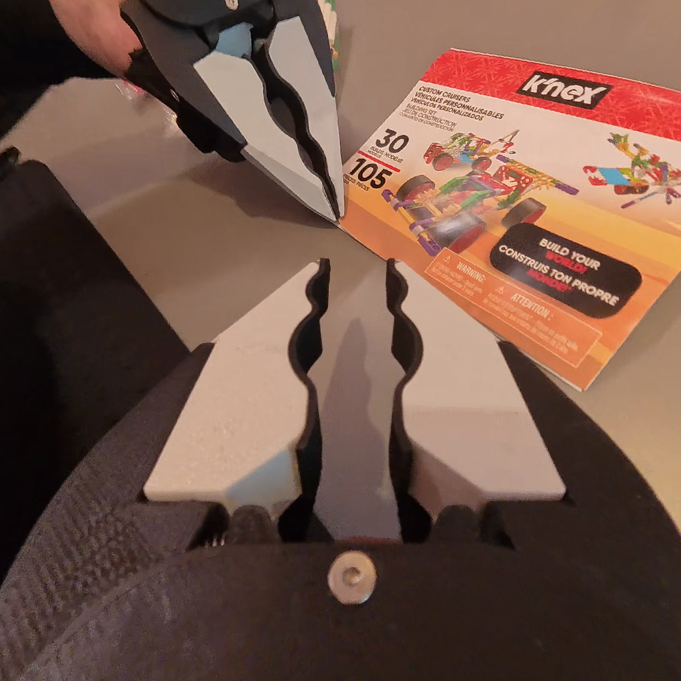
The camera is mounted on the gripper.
Question: Tell me the distance between the camera and the surface at <379, 339>. [cm] Just the number.
Answer: 20.3

Question: Tell me the distance between the camera and the surface at <483, 514>. [cm] Just the number.
Answer: 6.5

Question: Tell me the distance between the camera and the surface at <354, 308>. [cm] Just the number.
Answer: 21.6

Question: Tell me the distance between the camera and the surface at <561, 521>. [cm] Just the number.
Answer: 6.1

Question: Tell me the distance between the camera and the surface at <353, 149>. [cm] Just the number.
Answer: 25.5

Question: Tell me the distance between the camera and the surface at <398, 156>. [cm] Just the number.
Answer: 23.5

Question: I want to know how far the surface at <285, 40> is from the camera. [cm] Just the number.
Answer: 18.8

